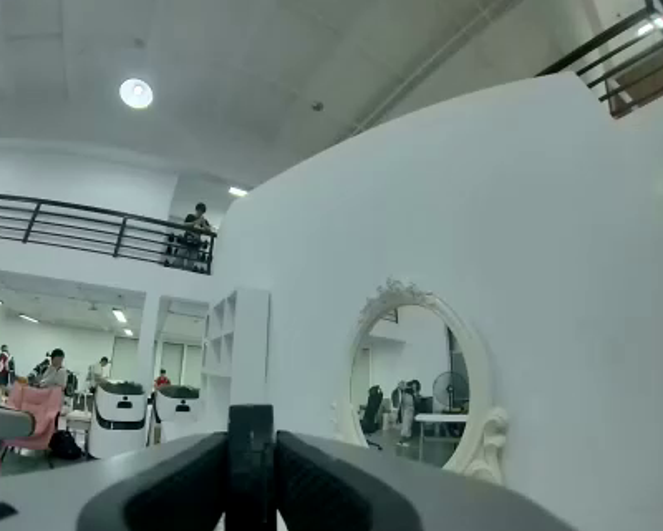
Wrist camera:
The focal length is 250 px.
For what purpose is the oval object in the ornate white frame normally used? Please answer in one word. Reflection
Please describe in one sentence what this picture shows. The picture shows a spacious white-walled indoor area seen past a dark gripper, with an ornate oval mirror, a railed upper level, and several people and machines in the background.
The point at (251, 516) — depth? Roughly 0.07 meters
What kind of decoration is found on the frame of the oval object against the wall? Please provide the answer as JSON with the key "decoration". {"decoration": "carved ornamental scrollwork"}
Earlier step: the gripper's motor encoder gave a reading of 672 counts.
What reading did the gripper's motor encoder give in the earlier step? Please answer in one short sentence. The motor encoder gave a reading of 672 counts.
